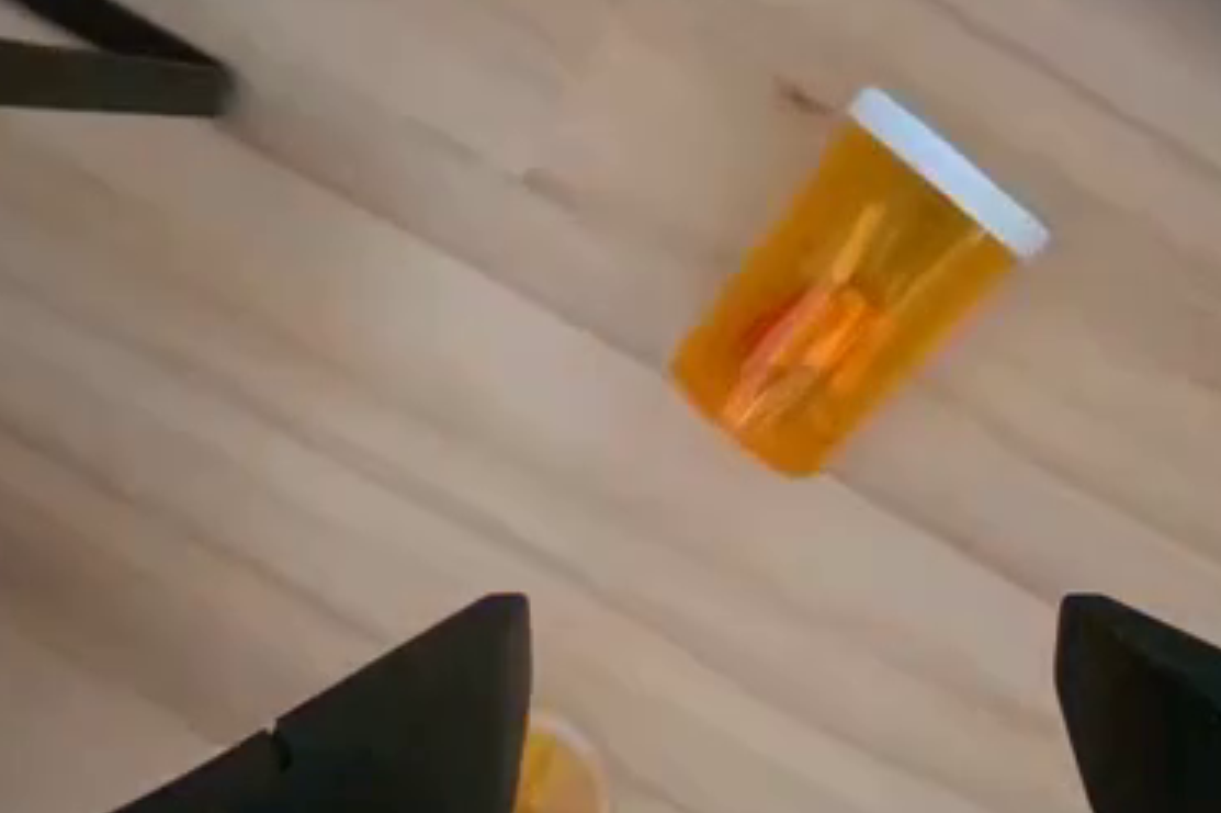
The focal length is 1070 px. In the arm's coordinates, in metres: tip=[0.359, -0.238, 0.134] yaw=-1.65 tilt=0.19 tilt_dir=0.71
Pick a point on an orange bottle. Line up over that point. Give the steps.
Orange bottle: at (837, 297)
Going straight down, the gripper lands at: (831, 415)
Offset right in the picture ≈ 0.000 m
Offset up in the picture ≈ 0.024 m
Picture right, in the arm's axes = (cos(yaw), sin(yaw)) = (cos(-1.65), sin(-1.65)) = (-0.079, -0.997)
Picture up, in the arm's axes = (-sin(yaw), cos(yaw)) = (0.997, -0.079)
Move = offset right × picture right + offset up × picture up = 0.000 × (-0.079, -0.997) + 0.024 × (0.997, -0.079) = (0.024, -0.002) m
New position = tip + move = (0.359, -0.238) + (0.024, -0.002) = (0.383, -0.240) m
Length of the move = √(0.024² + (-0.002)²) = 0.024 m
Lined up before moving (within 0.02 m)? 0.024 ≥ 0.02, so no
